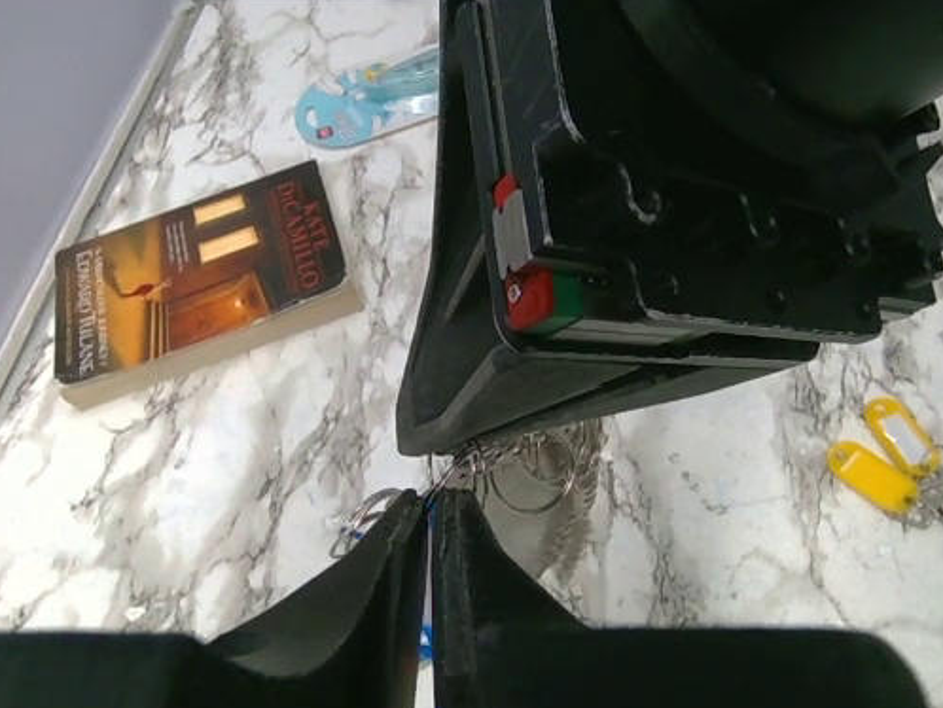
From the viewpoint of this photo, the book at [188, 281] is 0.490 metres away.
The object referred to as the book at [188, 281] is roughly 0.196 metres long.
